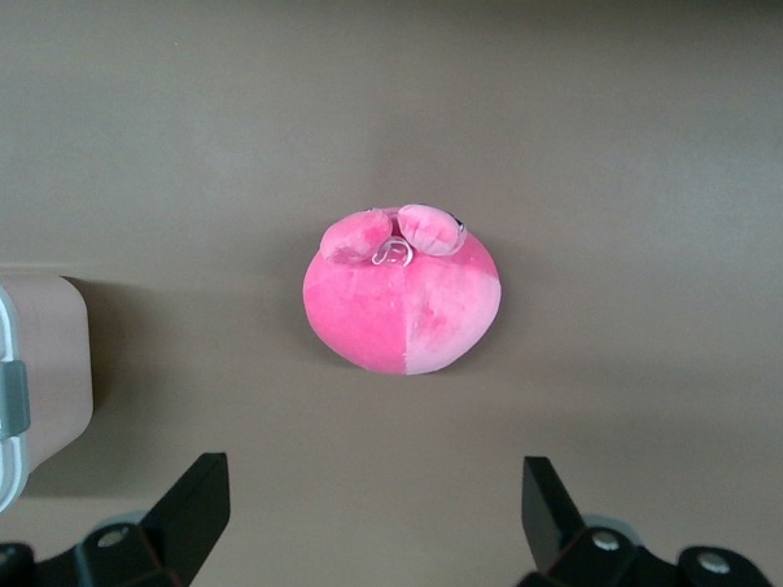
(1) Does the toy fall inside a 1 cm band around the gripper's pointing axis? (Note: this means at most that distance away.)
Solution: No.
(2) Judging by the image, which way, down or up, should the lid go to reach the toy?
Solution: Up.
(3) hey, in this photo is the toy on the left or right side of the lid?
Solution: Right.
